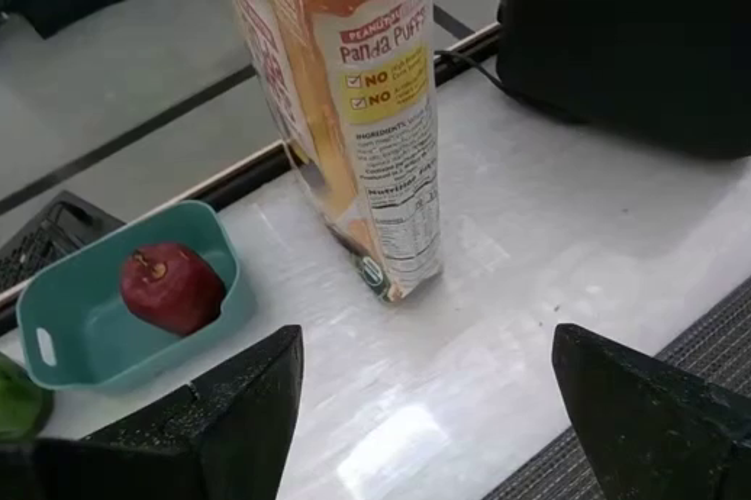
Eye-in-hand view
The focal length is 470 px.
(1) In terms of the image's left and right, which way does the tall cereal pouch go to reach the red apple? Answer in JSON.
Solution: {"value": "left"}
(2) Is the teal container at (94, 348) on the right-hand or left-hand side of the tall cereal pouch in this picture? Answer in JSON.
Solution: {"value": "left"}
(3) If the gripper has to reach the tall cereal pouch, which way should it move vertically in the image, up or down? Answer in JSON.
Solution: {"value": "up"}
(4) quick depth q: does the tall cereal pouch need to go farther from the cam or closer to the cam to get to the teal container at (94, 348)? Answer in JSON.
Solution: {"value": "farther"}
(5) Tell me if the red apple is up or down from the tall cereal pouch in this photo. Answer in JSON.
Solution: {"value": "down"}
